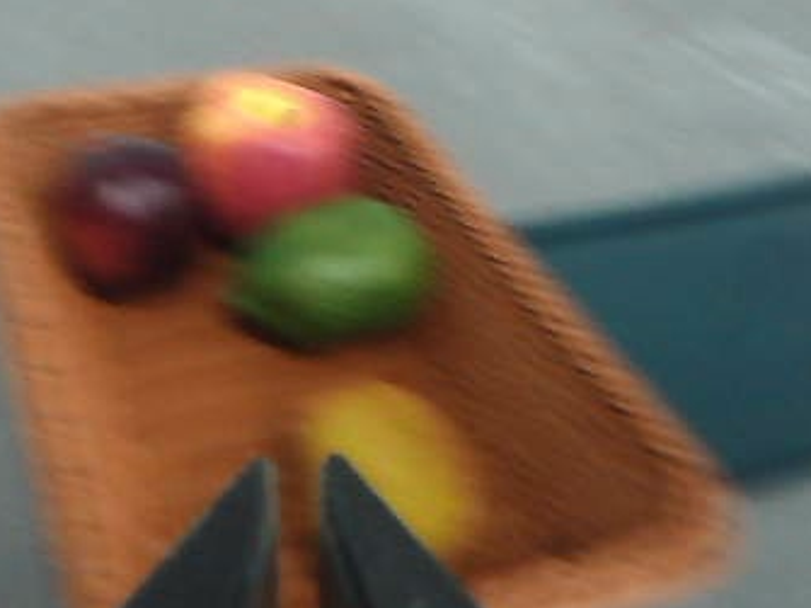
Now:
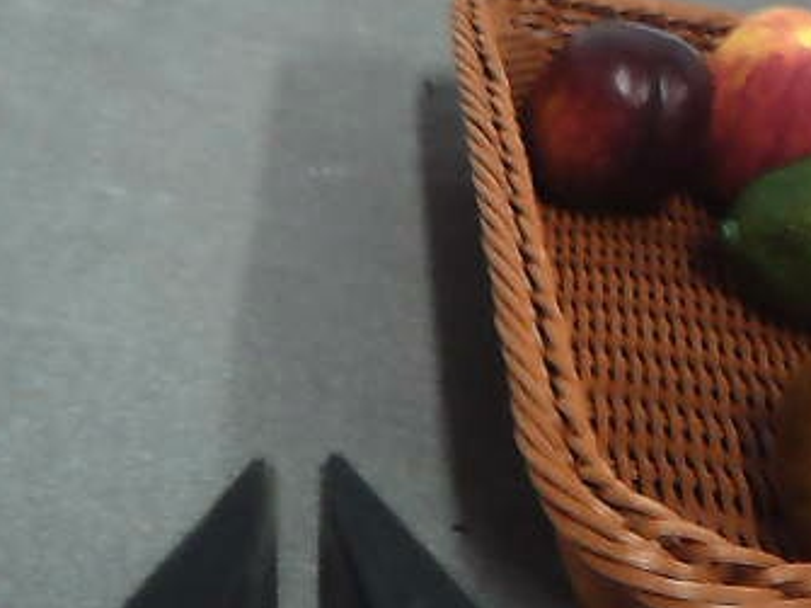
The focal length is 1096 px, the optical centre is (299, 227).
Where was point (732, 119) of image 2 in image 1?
[224, 192]
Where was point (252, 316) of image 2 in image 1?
out of view
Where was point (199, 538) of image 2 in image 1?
on the gripper
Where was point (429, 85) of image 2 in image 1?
out of view
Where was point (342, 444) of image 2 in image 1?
out of view
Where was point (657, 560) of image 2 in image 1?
out of view
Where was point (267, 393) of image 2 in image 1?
out of view
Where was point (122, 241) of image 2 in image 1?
out of view
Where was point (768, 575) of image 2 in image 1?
out of view
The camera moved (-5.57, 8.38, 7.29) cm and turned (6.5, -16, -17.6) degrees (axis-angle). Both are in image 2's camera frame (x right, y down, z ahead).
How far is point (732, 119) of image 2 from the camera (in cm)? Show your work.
Match in image 1: (224, 192)
Lens distortion: small
Corrected for the turn = (224, 192) rotated by (-6.5, 16, 17.6) degrees = (524, 342)
Disparity in y = 342 − 119 = 223 px
Pixels from centre = 342 − 227 = 115 px
Depth = (focal length × move down − pixels from centre × move ahead) ÷ disparity = (1096 × 8.38 − 115 × 7.29) ÷ 223 = (9184.48 − 838.35) ÷ 223 = 8346.13 ÷ 223 = 37.4 cm
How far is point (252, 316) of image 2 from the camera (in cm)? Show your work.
Match in image 1: out of view, so can't triangulate
Estimated depth ≈ 32.3 cm
